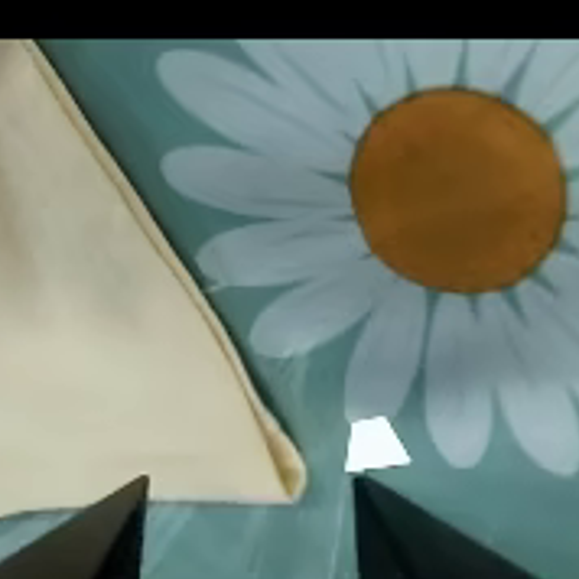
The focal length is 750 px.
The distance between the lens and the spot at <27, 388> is 21cm.
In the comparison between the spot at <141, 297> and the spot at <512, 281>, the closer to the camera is the spot at <512, 281>.
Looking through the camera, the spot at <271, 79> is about 15cm away.
